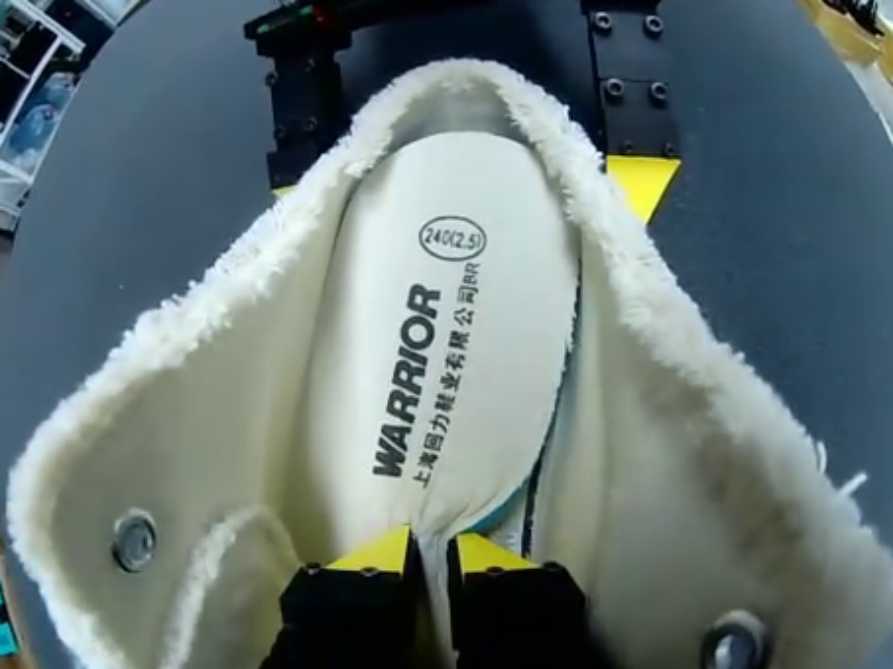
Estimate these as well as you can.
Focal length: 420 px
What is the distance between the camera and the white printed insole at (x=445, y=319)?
Looks like 0.099 m.
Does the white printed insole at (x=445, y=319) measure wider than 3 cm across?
Yes
